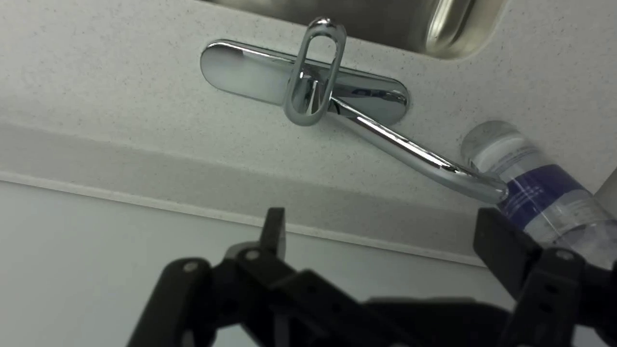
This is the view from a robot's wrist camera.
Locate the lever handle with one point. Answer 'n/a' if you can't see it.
295,79
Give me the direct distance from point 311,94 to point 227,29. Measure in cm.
14.5 cm
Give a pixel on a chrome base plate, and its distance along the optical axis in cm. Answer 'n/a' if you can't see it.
241,72, 40.9 cm
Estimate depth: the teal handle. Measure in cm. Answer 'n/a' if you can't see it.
n/a
